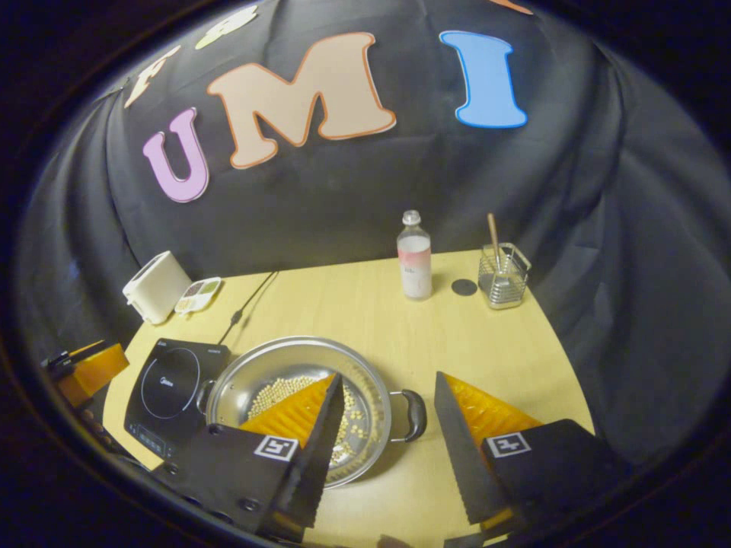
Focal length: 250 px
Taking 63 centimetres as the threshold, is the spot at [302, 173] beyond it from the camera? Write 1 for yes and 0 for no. 0
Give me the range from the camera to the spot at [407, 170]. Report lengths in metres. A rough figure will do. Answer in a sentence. Relative to the camera, the spot at [407, 170] sits at a depth of 0.47 metres.
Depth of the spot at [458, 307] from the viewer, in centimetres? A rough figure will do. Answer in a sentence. The estimated depth of the spot at [458, 307] from the camera is 45 centimetres.
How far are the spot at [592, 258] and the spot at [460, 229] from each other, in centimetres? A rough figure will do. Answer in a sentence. The spot at [592, 258] and the spot at [460, 229] sit about 47 centimetres from each other.
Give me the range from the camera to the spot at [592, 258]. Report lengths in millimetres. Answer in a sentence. The range from the camera to the spot at [592, 258] is 511 millimetres.
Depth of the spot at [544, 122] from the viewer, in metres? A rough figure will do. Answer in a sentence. The range from the camera to the spot at [544, 122] is 0.33 metres.
